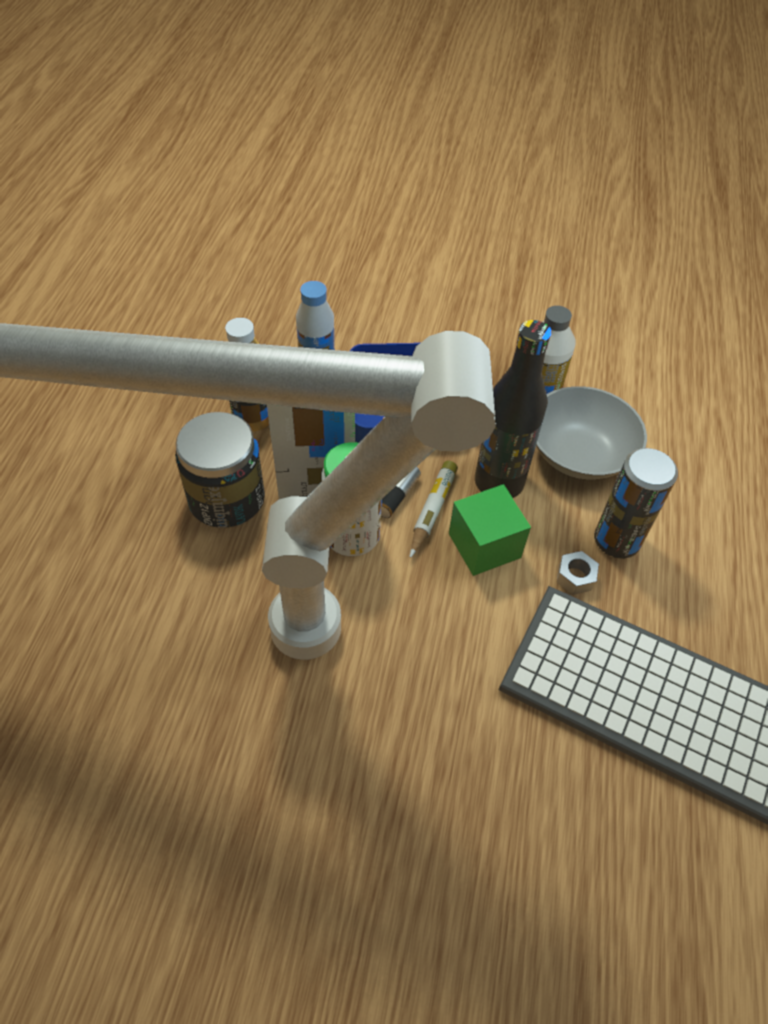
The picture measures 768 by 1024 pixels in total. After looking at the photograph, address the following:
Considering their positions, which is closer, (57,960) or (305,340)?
(57,960)

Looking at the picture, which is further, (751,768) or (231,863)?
(751,768)

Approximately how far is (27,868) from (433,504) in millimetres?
525

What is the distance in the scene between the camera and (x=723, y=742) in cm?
76.5

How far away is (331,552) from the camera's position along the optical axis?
895 millimetres

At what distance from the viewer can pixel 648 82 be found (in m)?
1.521

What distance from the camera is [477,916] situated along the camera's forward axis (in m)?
0.688

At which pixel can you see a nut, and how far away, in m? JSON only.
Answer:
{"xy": [582, 565], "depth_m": 0.883}

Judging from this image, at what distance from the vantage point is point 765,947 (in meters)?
0.681

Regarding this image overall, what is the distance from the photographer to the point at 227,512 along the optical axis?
2.889 ft

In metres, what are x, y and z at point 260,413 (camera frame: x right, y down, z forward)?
(-0.147, -0.118, 0.972)

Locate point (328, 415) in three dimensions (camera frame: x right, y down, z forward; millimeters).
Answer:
(-56, -97, 815)

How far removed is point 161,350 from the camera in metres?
0.589

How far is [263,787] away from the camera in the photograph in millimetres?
745

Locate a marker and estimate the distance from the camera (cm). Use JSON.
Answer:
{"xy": [433, 504], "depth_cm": 91.4}

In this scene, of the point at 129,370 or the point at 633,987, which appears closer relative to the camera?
the point at 129,370

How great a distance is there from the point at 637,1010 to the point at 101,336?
2.209ft

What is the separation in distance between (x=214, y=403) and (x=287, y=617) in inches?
13.83

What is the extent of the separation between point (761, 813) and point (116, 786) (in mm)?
583
